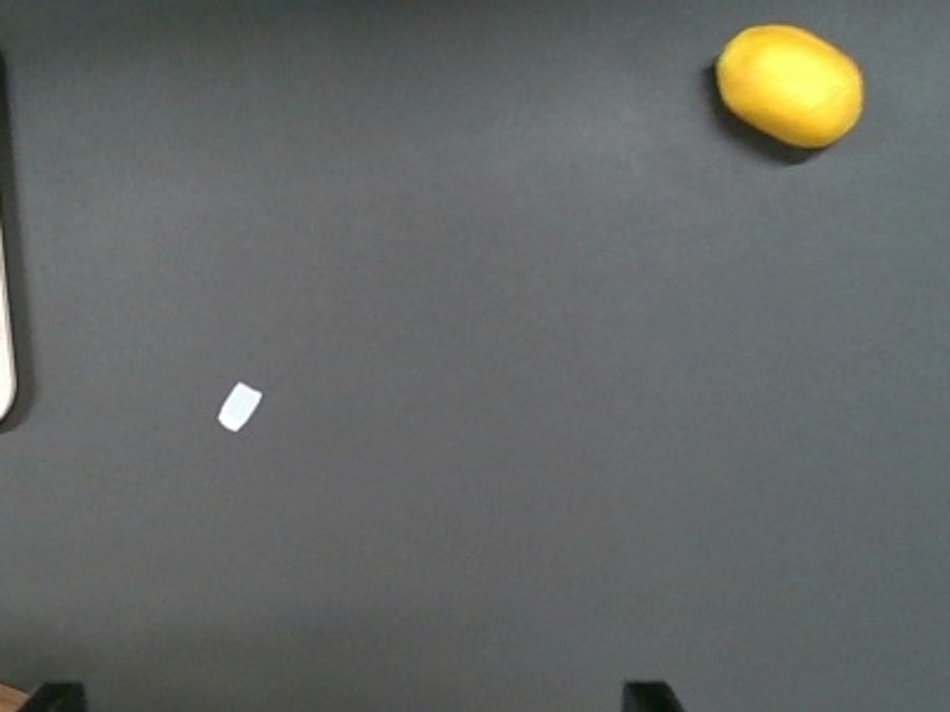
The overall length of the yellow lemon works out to three inches.
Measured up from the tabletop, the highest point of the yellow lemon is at two inches.
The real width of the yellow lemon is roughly two inches.
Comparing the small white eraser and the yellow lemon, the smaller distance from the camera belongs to the yellow lemon.
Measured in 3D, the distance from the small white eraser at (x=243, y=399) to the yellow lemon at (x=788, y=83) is fourteen inches.
